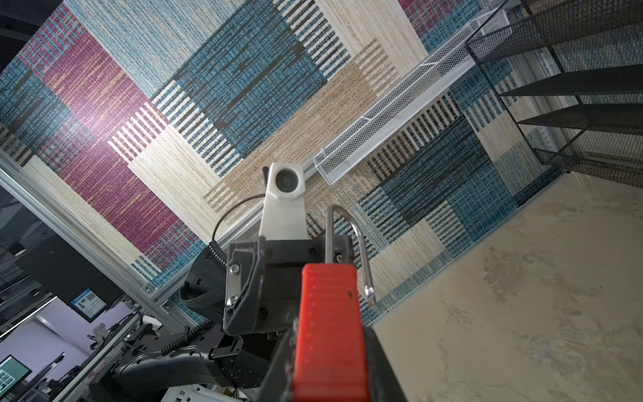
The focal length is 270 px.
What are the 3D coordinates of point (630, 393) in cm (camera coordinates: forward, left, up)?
(31.3, -36.6, -21.3)

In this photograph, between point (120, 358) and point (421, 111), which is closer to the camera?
point (120, 358)

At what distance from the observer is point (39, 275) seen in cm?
71.3

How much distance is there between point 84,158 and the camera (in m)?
0.617

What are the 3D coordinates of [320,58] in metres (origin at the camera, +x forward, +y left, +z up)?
(0.580, 0.001, 0.290)

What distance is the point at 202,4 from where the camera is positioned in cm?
54.2

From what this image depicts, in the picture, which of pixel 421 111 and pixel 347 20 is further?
pixel 421 111

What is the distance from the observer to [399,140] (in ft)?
2.096

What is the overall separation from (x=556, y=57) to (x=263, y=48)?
576mm

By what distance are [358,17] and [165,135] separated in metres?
0.486

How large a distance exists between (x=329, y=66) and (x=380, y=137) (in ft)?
0.624

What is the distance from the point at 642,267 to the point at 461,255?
0.300 meters

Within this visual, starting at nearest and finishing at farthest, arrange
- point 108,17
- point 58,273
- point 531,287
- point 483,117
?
point 531,287 < point 108,17 < point 483,117 < point 58,273

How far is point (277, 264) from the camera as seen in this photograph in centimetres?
23.8

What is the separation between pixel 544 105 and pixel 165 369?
0.865 metres

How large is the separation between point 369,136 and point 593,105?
0.419 metres

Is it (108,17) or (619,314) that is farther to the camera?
(108,17)

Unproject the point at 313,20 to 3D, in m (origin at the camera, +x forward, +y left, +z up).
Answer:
(0.559, 0.015, 0.356)

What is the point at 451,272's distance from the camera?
24.93 inches

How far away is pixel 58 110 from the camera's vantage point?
0.587 m

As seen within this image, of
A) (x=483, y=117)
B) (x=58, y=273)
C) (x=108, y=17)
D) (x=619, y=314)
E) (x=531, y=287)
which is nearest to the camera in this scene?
(x=619, y=314)

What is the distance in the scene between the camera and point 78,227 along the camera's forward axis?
64.8cm

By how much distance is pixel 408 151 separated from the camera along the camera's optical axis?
646 mm
